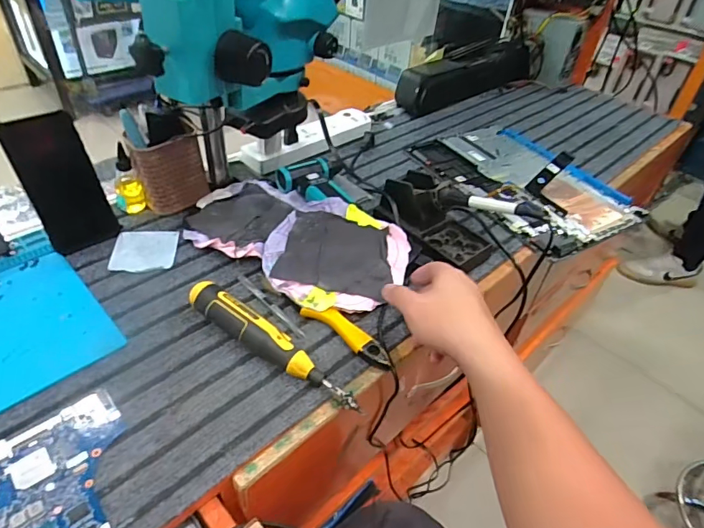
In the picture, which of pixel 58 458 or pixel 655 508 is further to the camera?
pixel 655 508

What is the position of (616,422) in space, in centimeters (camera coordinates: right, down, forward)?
(69.8, 41.8, 122.0)

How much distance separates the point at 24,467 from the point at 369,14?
2.758 feet

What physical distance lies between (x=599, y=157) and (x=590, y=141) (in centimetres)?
6.9

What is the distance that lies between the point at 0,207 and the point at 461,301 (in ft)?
2.407

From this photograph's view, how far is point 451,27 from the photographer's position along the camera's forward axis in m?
1.321

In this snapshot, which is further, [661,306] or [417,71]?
[661,306]

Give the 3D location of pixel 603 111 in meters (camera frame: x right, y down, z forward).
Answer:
(0.614, -0.373, 1.129)

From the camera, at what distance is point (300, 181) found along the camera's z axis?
685 millimetres

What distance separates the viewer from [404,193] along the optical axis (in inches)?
25.15

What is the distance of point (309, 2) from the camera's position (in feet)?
1.830

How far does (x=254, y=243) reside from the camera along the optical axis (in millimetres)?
603

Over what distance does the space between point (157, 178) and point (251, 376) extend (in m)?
0.320

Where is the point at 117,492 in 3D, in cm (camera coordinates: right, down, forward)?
(-19.4, 19.0, 38.4)

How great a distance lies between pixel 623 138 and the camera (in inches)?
39.74

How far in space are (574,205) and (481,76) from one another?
1.607 feet

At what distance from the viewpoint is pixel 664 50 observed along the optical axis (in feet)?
5.022

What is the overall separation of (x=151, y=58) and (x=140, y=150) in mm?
184

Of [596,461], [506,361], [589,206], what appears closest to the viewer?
[596,461]

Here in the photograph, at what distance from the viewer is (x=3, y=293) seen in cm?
53.3

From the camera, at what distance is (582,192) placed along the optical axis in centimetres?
81.3

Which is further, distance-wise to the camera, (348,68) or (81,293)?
(348,68)

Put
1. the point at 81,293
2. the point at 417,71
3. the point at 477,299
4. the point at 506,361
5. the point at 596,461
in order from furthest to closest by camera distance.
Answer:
the point at 417,71, the point at 81,293, the point at 477,299, the point at 506,361, the point at 596,461
